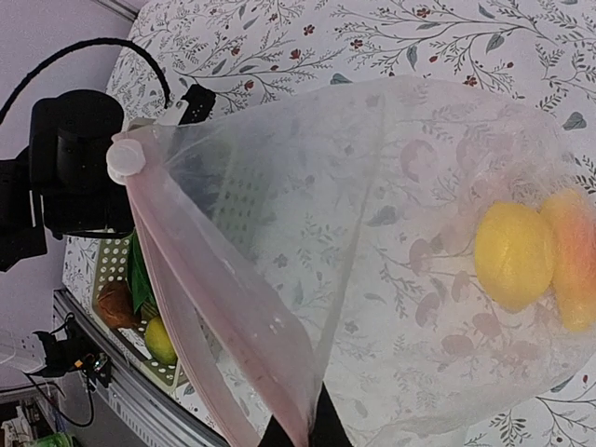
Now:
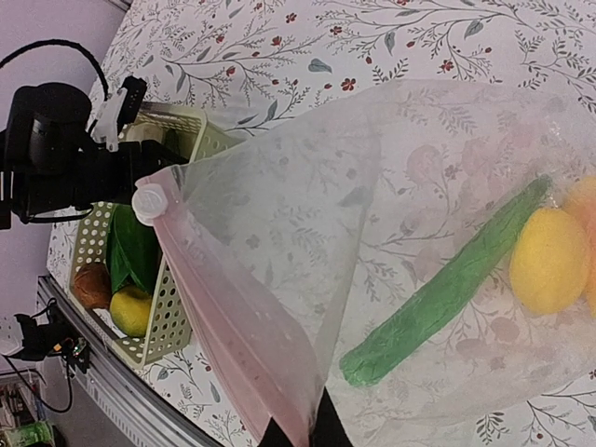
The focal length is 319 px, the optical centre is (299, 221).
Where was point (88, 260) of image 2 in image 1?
[111, 278]
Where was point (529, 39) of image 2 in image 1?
[549, 53]
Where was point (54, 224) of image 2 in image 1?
[69, 239]
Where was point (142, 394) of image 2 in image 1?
[167, 408]
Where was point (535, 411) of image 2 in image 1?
[555, 416]
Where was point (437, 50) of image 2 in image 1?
[460, 65]
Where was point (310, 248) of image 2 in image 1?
[340, 267]
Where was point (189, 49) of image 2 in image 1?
[203, 62]
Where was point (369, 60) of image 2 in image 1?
[392, 76]
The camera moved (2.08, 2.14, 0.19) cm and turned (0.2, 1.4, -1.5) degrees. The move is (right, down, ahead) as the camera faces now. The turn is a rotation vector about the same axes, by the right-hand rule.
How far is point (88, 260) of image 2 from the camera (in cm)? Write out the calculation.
Same point in image 1: (111, 278)
Lens distortion: too large to triangulate
Depth by eye ≈ 40.8 cm
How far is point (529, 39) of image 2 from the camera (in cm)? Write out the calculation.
Same point in image 1: (549, 53)
Lens distortion: too large to triangulate
Depth by eye ≈ 23.4 cm
